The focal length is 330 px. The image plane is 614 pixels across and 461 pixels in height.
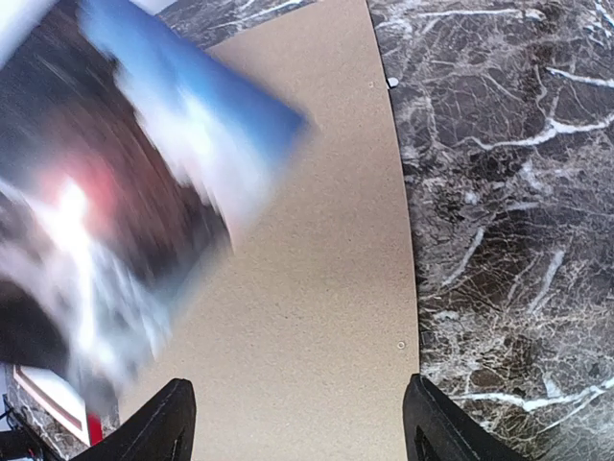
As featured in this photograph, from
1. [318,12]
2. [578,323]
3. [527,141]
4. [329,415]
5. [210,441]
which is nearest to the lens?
[578,323]

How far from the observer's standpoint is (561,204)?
0.15 metres

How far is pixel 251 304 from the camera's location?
0.23m

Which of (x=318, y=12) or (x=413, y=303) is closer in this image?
(x=413, y=303)

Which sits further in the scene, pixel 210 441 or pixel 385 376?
pixel 210 441

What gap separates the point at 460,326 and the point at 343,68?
200mm

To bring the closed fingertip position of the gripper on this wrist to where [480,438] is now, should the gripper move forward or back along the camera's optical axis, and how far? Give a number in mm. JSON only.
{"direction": "back", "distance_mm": 38}

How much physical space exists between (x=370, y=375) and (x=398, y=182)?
12.2 centimetres

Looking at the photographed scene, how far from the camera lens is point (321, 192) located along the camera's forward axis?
0.22 metres

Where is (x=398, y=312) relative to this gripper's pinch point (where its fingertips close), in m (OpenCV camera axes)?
(0.060, -0.003, 0.094)

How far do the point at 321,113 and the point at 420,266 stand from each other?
130 millimetres

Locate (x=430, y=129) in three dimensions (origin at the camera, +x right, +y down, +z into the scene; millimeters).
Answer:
(87, -67, 198)

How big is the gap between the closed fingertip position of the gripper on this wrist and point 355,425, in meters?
0.12

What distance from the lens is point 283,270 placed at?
226 mm

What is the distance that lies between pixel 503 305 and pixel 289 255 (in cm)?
14.3

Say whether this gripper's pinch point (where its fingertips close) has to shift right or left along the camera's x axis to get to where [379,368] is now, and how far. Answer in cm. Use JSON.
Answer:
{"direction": "right", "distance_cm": 4.9}

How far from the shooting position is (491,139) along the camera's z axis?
0.18m

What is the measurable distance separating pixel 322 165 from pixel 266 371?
151 millimetres

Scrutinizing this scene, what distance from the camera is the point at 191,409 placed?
92 millimetres

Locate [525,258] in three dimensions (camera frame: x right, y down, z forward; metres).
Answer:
(0.133, 0.016, 0.160)

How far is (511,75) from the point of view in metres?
0.18

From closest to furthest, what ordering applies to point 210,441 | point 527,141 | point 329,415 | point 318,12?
point 527,141 → point 329,415 → point 210,441 → point 318,12

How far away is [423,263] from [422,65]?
0.14 meters

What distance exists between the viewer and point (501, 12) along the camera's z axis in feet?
0.60

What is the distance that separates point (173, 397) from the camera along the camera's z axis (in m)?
0.08

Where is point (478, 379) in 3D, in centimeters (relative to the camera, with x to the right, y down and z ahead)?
(10.6, 8.7, 16.0)
